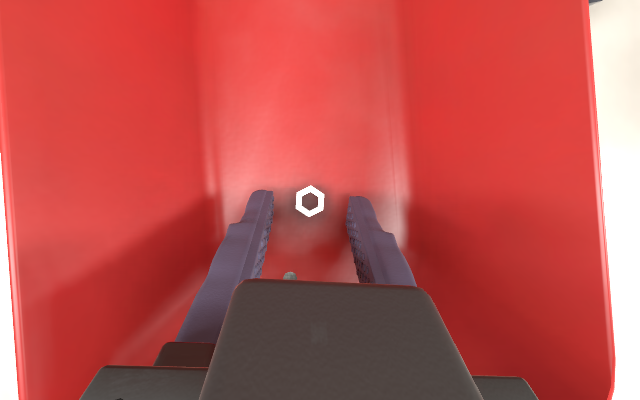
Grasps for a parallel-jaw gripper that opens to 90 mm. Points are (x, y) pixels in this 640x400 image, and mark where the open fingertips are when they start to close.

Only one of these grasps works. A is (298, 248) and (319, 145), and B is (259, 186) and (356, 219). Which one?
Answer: B

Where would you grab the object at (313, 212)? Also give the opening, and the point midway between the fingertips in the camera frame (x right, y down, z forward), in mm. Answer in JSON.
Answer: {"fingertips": [[282, 203], [334, 199]], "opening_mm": 31, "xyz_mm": [-7, 1, 184]}

